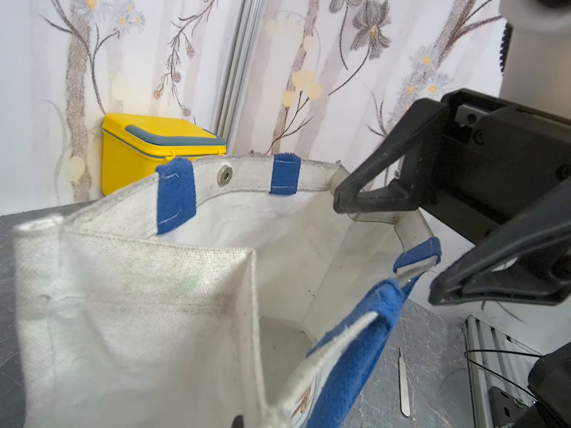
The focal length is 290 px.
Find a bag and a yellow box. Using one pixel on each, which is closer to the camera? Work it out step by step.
Bag: at (189, 291), depth ~ 11.5 cm
Yellow box: at (142, 140), depth ~ 47.5 cm
Compare the depths: 11.5 < 47.5
Answer: bag
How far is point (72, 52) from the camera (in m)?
0.433
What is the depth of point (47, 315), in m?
0.110
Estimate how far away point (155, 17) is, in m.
0.508
